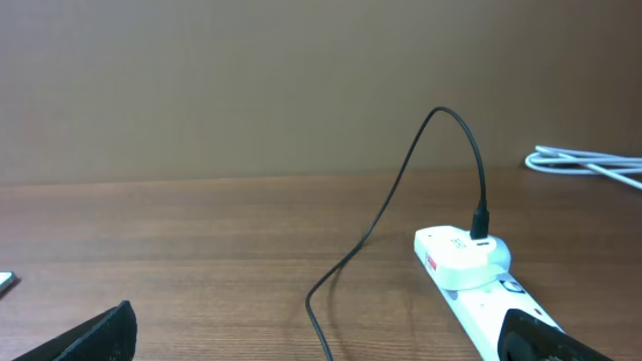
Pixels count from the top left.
Of the surface at 290,250 and the surface at 378,36, which one is farther from the camera? The surface at 378,36.
does the surface at 49,320 exceed 15 centimeters in distance from the camera Yes.
I need the actual distance from the surface at 641,41 to the surface at 378,36, not the on-screen one. About 36.5 centimeters.
